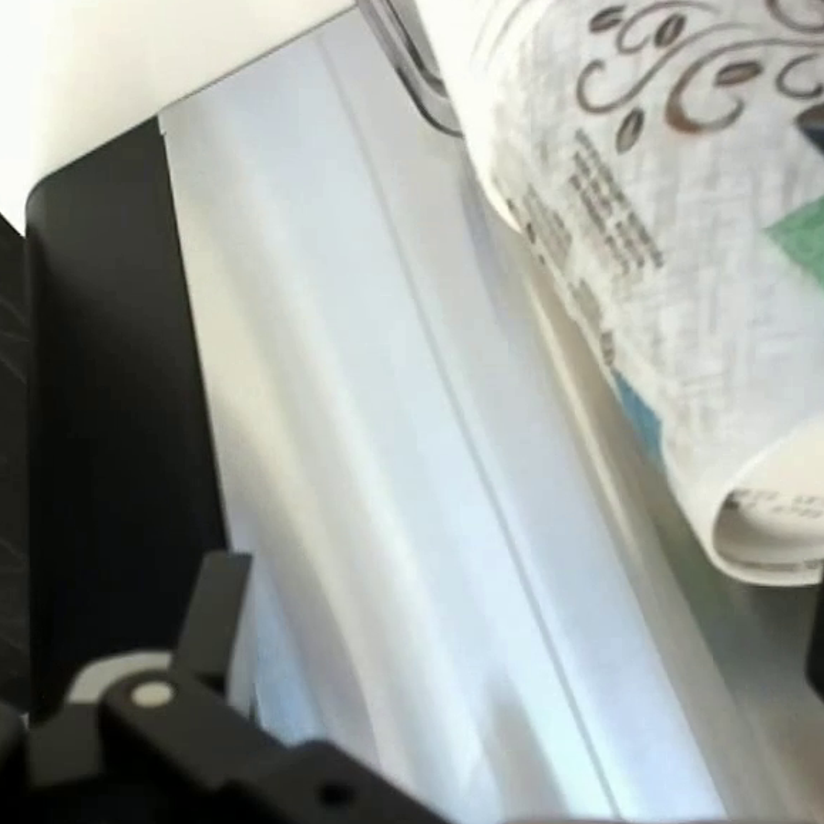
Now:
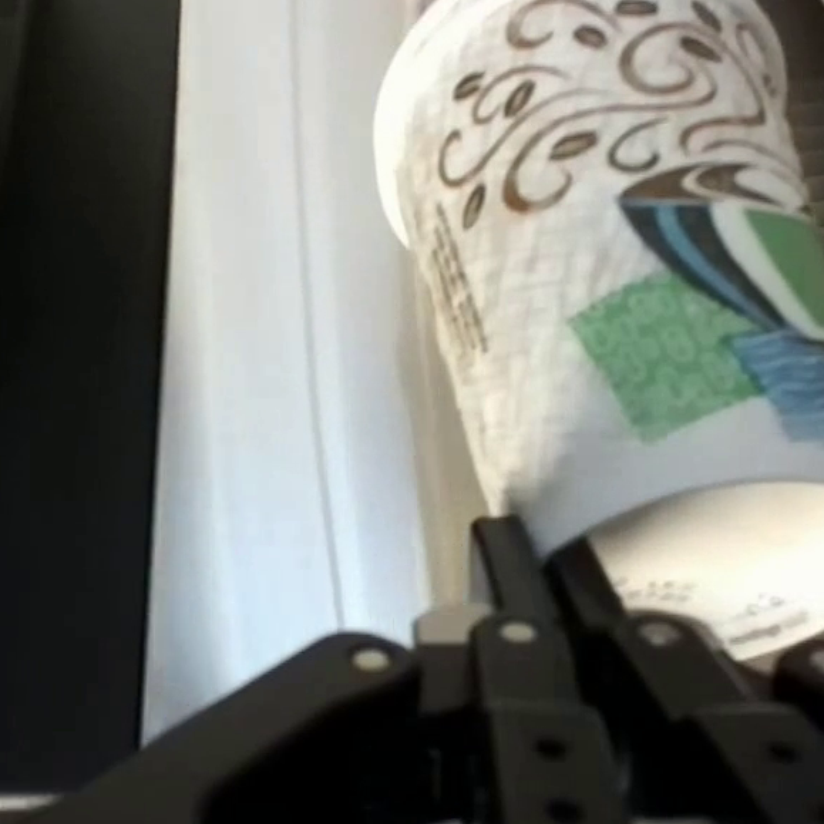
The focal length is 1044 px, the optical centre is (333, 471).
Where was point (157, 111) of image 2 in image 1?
[195, 456]
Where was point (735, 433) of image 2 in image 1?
moved
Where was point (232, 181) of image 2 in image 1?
[303, 527]
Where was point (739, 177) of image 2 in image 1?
moved
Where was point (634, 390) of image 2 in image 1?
moved
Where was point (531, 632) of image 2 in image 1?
on the gripper
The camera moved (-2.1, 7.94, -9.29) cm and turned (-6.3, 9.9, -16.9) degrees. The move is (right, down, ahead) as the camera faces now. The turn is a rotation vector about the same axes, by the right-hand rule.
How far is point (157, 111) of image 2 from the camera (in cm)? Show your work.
In image 1: (195, 456)
Lens distortion: small
With the camera's turn undone = (195, 456) rotated by (6.3, -9.9, 16.9) degrees = (34, 270)
Disparity in y = 270 - 111 = 159 px
Pixels from centre = 270 - 471 = -201 px
Depth = (focal length * move down - pixels from centre * move ahead) / disparity = (1044 * 7.94 - (-201) * (-9.29)) / 159 = (8289.36 - 1867.29) / 159 = 6422.07 / 159 = 40.4 cm
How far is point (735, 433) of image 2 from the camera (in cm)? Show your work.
In image 1: it moved, so can't triangulate
Depth: about 14.7 cm
